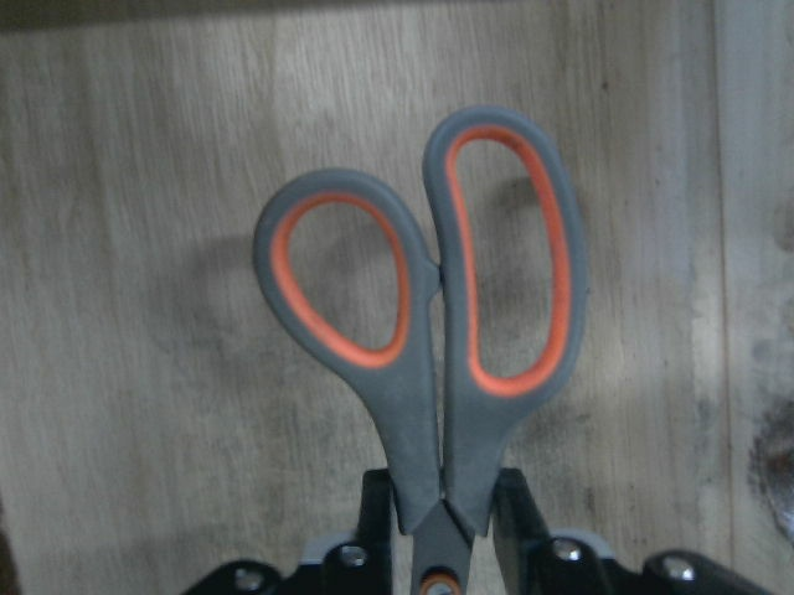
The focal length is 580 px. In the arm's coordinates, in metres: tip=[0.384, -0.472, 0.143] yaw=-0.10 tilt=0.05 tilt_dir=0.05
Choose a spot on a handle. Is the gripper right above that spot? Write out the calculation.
Handle: pixel (486, 403)
Spot straight below the gripper: (442, 507)
Offset right in the picture: about 0.009 m
Offset up in the picture: about 0.035 m
Picture right, in the arm's axes = (cos(yaw), sin(yaw)) = (cos(-0.10), sin(-0.10)) = (0.995, -0.100)
Picture up, in the arm's axes = (-sin(yaw), cos(yaw)) = (0.100, 0.995)
Move = offset right * picture right + offset up * picture up = 0.009 * (0.995, -0.100) + 0.035 * (0.100, 0.995) = (0.012, 0.034) m
New position = tip + move = (0.384, -0.472) + (0.012, 0.034) = (0.396, -0.438) m
Distance to move = sqrt(0.012^2 + 0.034^2) = 0.036 m
Lined up (within 0.02 m)? 0.036 >= 0.02, so no
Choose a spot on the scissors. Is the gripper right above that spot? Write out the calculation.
Scissors: pixel (442, 501)
Spot straight below the gripper: (442, 507)
Offset right in the picture: about -0.002 m
Offset up in the picture: about 0.010 m
Picture right, in the arm's axes = (cos(yaw), sin(yaw)) = (cos(-0.10), sin(-0.10)) = (0.995, -0.100)
Picture up, in the arm's axes = (-sin(yaw), cos(yaw)) = (0.100, 0.995)
Move = offset right * picture right + offset up * picture up = -0.002 * (0.995, -0.100) + 0.010 * (0.100, 0.995) = (-0.001, 0.010) m
New position = tip + move = (0.384, -0.472) + (-0.001, 0.010) = (0.383, -0.462) m
Distance to move = sqrt((-0.001)^2 + 0.010^2) = 0.010 m
Lined up (within 0.02 m)? 0.010 < 0.02, so yes
